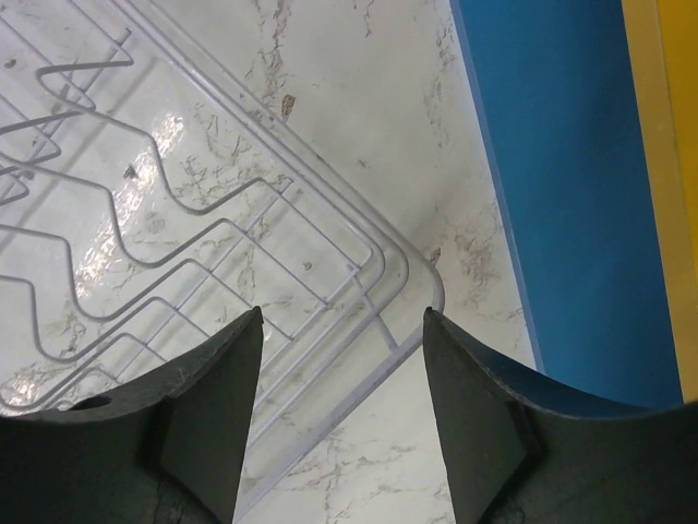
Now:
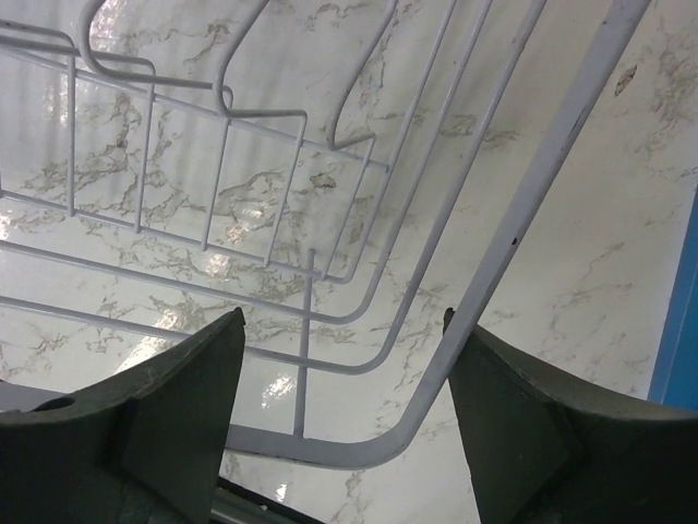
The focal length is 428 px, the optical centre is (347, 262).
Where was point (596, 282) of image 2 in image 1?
hidden
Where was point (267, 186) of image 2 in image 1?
hidden
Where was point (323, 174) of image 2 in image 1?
hidden
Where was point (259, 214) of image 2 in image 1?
hidden
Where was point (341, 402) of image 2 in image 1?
out of view
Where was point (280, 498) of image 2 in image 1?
out of view
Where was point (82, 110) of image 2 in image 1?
[44, 329]
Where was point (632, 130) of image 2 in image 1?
[454, 290]
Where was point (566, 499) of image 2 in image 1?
on the gripper
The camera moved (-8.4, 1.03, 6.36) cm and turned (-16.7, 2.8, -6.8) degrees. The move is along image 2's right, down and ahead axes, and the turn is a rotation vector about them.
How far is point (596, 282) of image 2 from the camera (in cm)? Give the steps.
In image 1: hidden, so can't triangulate
Estimated depth: about 25.4 cm
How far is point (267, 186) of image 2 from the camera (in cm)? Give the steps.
In image 1: hidden, so can't triangulate
Estimated depth: about 21.4 cm
